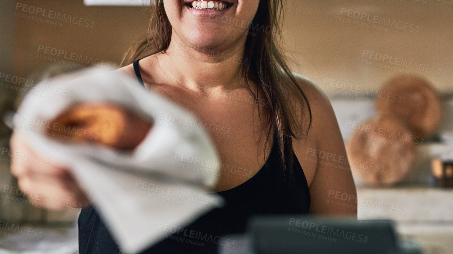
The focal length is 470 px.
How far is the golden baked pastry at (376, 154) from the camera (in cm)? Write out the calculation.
Opposite edges: (345, 149), (416, 149)
Physical size ≈ 19.3 cm
Apparent size = 416 - 345 = 71 px
Depth = focal length · physical size / apparent size = 470 · 19.3 / 71 = 127.8 cm
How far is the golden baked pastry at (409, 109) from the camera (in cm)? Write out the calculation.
Opposite edges: (381, 87), (440, 123)
Physical size ≈ 20.1 cm
Apparent size = √((440 - 381)² + (123 - 87)²) = 69 px
Depth = focal length · physical size / apparent size = 470 · 20.1 / 69 = 136.9 cm
